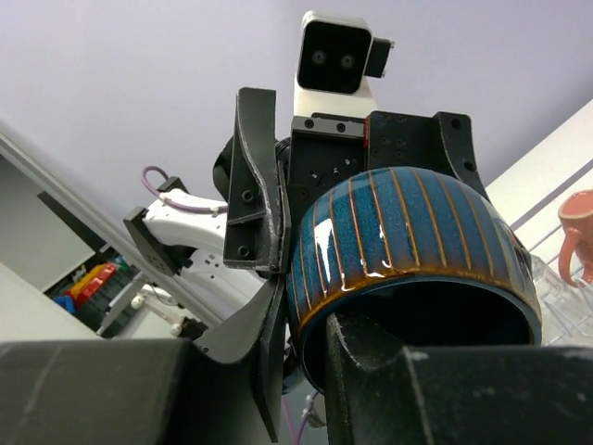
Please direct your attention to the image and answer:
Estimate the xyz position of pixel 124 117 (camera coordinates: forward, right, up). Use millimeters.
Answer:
(728, -361, 224)

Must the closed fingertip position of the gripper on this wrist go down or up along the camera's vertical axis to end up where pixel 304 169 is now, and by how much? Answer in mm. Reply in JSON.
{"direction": "up", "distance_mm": 53}

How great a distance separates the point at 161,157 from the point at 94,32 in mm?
251

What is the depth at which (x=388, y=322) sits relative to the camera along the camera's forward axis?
141mm

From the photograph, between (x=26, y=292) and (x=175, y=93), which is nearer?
(x=175, y=93)

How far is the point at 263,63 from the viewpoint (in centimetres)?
69.6

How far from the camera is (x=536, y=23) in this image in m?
0.676

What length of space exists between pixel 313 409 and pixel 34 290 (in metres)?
2.816

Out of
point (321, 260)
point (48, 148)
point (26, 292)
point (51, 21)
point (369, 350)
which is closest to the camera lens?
point (369, 350)

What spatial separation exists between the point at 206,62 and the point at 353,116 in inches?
22.34

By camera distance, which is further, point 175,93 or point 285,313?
point 175,93

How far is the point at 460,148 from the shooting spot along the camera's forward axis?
0.677 ft

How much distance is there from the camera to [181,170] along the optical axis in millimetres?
767

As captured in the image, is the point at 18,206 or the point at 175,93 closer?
the point at 175,93

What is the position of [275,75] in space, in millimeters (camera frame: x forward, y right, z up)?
(704, -55, 296)

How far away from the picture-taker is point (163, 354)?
0.111ft

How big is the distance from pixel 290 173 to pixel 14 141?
2.632 ft

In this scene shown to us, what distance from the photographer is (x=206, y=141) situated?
2.444 ft

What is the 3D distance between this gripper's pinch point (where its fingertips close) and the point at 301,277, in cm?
3.4

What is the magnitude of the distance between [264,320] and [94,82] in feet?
2.592

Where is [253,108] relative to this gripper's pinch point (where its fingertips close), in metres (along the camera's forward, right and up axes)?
(0.044, -0.025, 0.082)

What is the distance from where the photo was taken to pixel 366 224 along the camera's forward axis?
106 mm

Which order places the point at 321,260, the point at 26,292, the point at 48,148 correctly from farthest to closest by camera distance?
the point at 26,292, the point at 48,148, the point at 321,260

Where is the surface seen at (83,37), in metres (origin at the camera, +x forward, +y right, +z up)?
(0.674, -0.412, 0.357)

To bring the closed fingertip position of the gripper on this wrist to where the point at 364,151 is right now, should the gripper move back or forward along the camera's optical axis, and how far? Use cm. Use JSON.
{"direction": "forward", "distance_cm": 7.4}

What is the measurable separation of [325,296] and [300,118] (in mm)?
144

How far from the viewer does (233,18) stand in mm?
667
